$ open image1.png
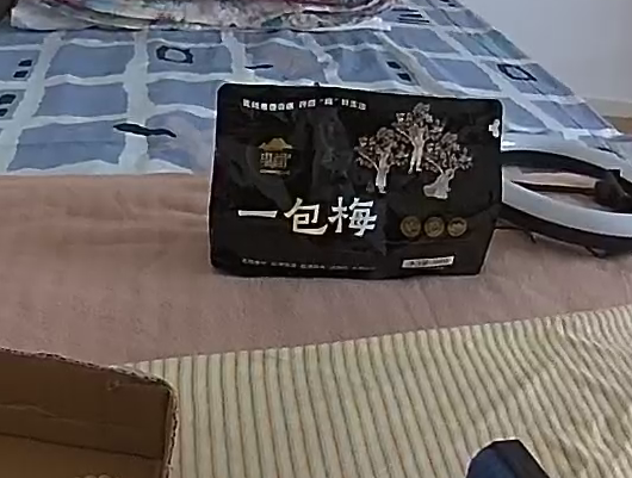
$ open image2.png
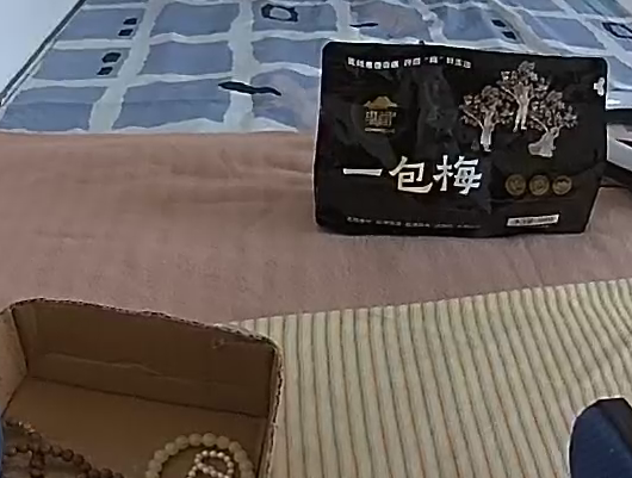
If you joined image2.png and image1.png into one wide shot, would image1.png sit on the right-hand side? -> Yes.
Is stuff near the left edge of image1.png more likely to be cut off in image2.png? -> No.
